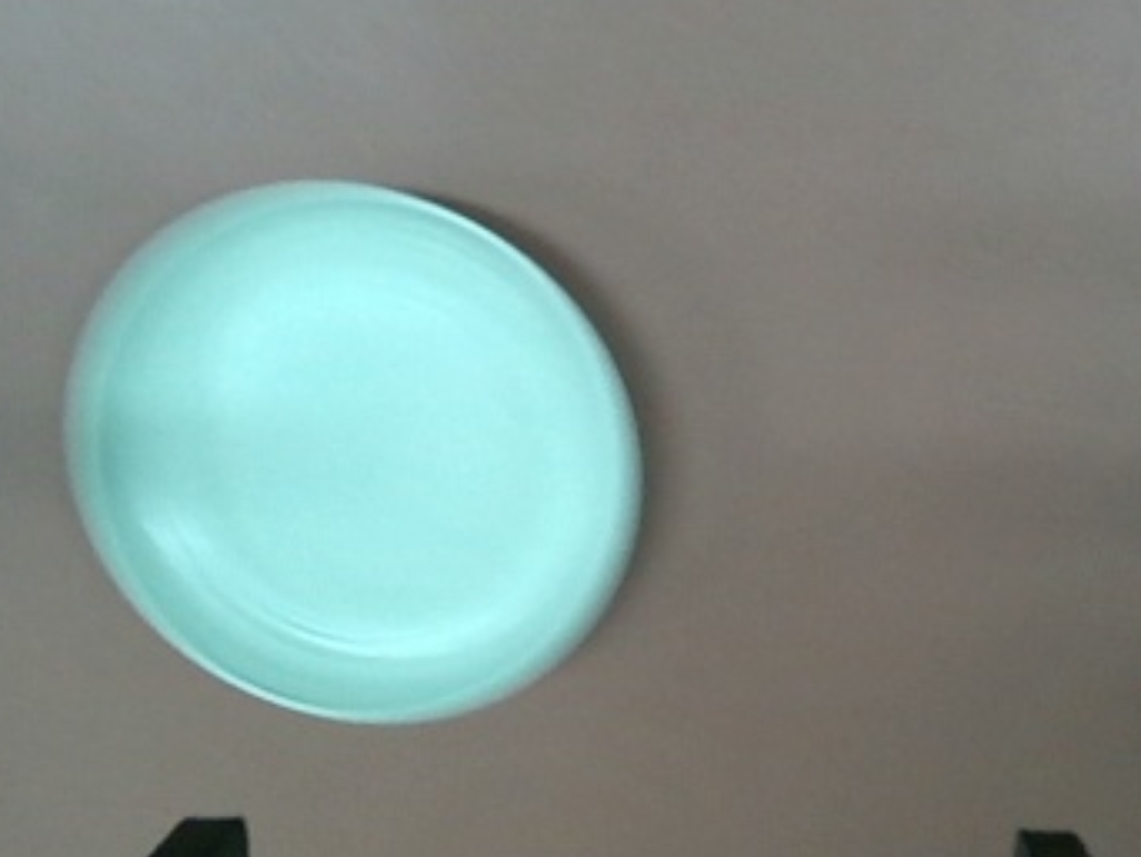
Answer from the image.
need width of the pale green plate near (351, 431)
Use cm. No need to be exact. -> 21 cm
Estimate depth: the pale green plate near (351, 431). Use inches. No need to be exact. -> 19 in
